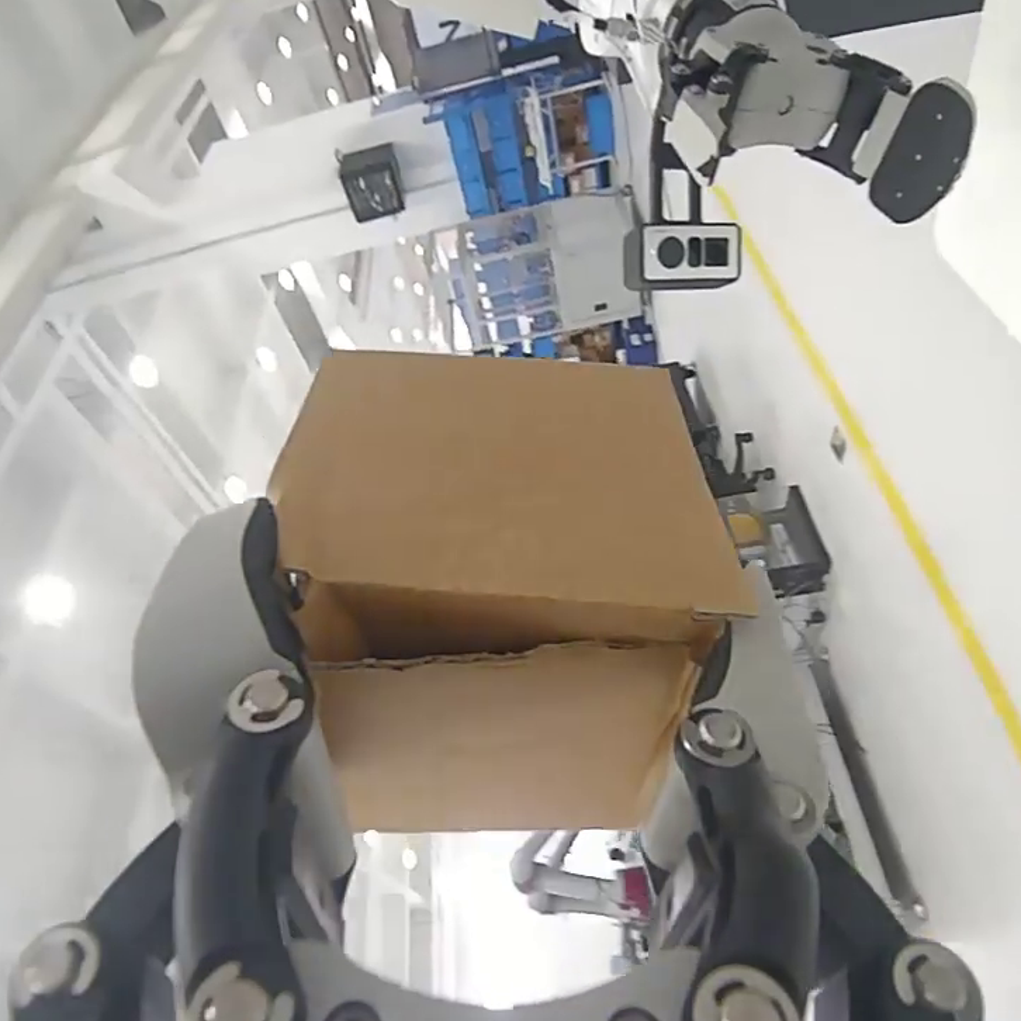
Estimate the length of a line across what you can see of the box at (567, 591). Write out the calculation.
Actual span ≈ 7.0 cm
Edges: (303, 591), (750, 591)
Apparent span = 750 - 303 = 447 px
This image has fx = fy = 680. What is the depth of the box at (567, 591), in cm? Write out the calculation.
Distance from the camera = focal length · actual span / apparent span = 680 · 7.0 / 447 = 10.6 cm
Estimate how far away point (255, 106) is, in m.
7.635
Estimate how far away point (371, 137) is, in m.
7.092
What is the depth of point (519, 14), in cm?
103.5
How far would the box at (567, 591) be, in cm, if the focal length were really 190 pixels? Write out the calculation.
Distance from the camera = focal length · actual span / apparent span = 190 · 7.0 / 447 = 3.0 cm
